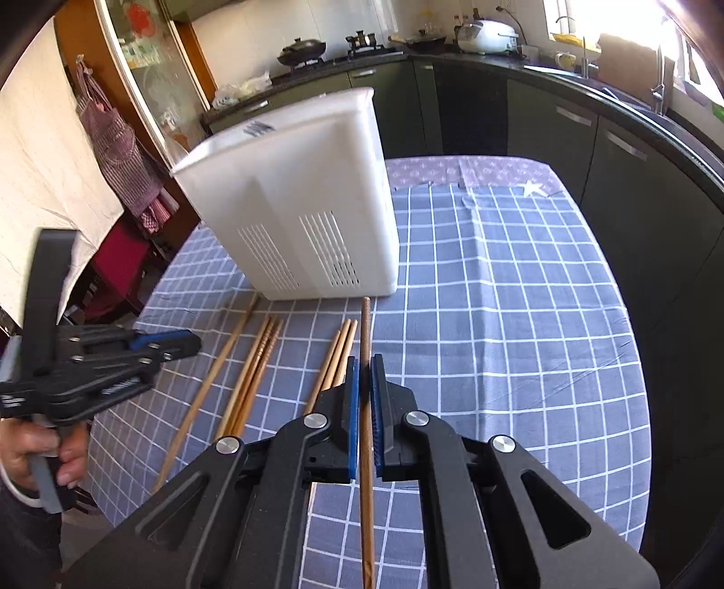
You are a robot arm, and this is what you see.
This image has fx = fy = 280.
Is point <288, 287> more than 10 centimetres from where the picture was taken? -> yep
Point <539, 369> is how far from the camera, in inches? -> ~6.5 inches
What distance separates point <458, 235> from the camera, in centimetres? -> ~25.9 centimetres
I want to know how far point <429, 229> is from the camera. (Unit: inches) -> ~10.9 inches
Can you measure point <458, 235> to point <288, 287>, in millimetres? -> ~169 millimetres
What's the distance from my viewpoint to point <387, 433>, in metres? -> ~0.078 metres
